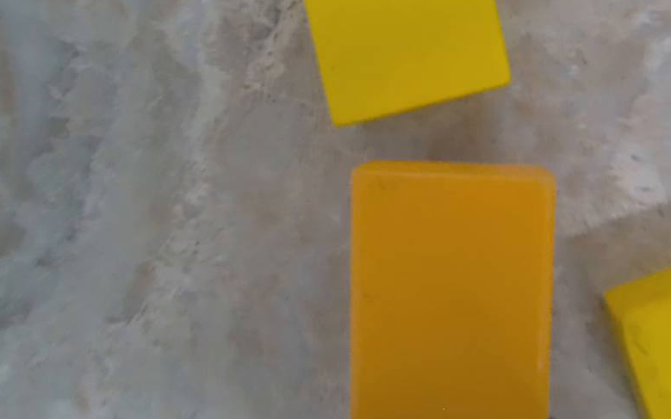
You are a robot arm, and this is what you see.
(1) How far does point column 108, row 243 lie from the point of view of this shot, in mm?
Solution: 123mm
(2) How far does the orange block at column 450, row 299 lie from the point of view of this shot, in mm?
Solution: 78mm
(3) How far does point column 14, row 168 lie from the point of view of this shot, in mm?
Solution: 126mm
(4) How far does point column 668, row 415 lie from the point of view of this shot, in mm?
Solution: 87mm
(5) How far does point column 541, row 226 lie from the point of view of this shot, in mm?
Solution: 73mm
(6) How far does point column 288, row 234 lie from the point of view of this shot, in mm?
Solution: 113mm
